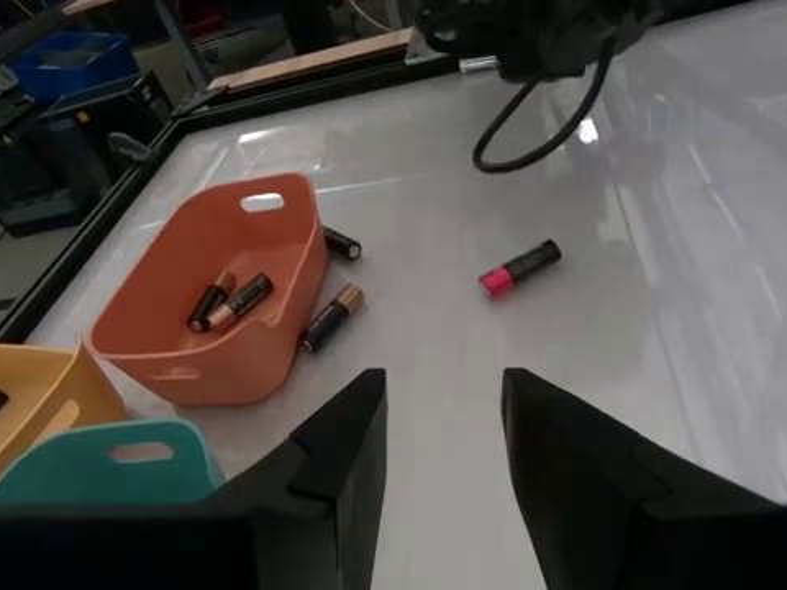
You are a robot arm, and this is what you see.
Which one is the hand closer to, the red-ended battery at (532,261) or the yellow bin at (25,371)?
the red-ended battery

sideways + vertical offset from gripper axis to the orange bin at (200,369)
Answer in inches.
4.3 inches to the left, 2.8 inches down

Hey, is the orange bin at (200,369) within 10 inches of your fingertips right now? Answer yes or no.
yes

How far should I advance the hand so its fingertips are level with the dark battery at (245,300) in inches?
approximately 9.3 inches

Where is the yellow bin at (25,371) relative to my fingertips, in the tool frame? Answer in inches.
10.1 inches to the left, 4.3 inches down, 8.5 inches forward

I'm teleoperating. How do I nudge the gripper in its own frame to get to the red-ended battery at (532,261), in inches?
2.8 inches to the right, 1.1 inches down, 8.0 inches forward

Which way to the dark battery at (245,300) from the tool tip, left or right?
left

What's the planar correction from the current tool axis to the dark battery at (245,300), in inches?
4.3 inches to the left, 2.6 inches down

